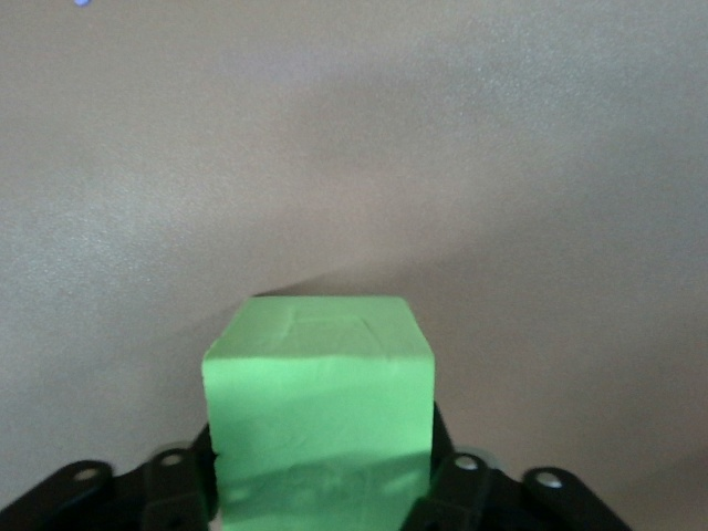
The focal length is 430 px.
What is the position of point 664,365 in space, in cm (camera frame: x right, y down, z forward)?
(13.4, 4.2, 18.5)

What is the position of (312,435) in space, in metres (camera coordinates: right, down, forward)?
(-0.012, 0.044, 0.114)

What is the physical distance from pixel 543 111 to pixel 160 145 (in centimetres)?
14.1

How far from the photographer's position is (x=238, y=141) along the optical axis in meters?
0.15

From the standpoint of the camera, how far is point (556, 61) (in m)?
0.15

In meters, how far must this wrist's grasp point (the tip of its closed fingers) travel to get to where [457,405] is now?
0.06

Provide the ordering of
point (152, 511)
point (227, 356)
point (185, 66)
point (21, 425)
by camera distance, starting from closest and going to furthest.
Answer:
point (152, 511) → point (227, 356) → point (185, 66) → point (21, 425)

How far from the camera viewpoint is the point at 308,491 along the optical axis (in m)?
0.12

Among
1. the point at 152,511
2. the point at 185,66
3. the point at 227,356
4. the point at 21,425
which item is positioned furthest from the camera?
the point at 21,425

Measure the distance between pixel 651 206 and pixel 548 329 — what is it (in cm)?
6.3

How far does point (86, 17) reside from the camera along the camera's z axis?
14.2cm

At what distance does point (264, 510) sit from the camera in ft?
0.39

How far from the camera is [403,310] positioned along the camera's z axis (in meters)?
0.15

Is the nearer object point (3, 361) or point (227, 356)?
point (227, 356)

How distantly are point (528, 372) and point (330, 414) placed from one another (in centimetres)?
10.6

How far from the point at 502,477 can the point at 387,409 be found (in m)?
0.04

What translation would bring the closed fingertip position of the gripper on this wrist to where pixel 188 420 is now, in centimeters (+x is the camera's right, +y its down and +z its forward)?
(-6.0, 0.0, 1.2)

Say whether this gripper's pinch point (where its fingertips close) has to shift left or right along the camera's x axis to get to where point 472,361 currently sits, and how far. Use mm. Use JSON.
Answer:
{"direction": "right", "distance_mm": 59}

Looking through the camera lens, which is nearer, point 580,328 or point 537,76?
point 537,76

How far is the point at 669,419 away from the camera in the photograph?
0.628ft

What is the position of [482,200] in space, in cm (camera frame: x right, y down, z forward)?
(4.8, -2.7, 16.4)

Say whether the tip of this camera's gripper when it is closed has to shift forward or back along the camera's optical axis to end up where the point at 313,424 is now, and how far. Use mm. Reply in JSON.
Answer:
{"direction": "back", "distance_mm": 51}

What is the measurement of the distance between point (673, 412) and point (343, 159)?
0.18 meters

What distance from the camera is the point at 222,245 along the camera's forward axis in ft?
0.53

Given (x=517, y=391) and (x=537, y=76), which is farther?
(x=517, y=391)

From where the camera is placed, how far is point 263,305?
0.15 meters

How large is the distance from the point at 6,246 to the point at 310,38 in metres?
0.13
